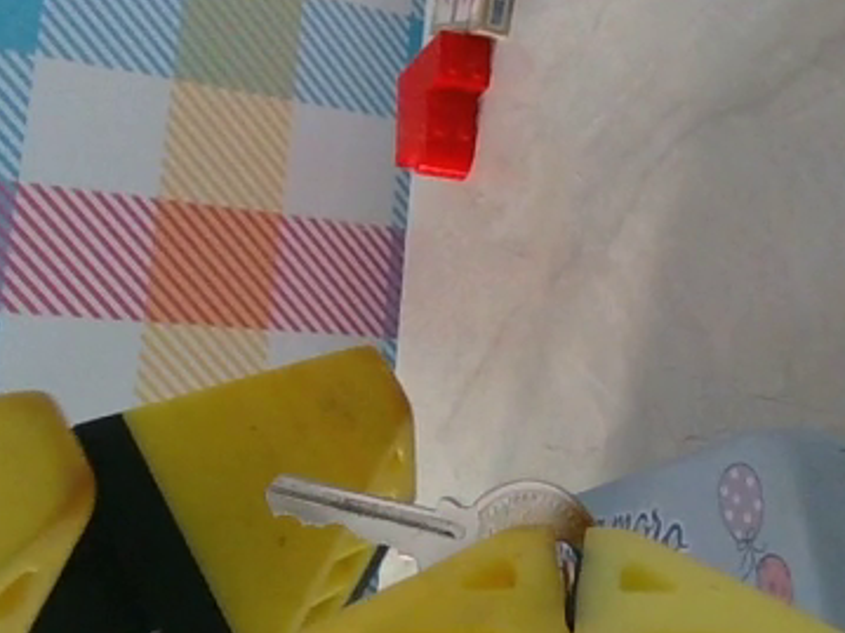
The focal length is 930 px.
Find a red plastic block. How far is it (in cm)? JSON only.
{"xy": [441, 88], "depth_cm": 55.0}
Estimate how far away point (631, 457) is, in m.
0.38
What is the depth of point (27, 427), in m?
0.10
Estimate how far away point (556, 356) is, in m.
0.45
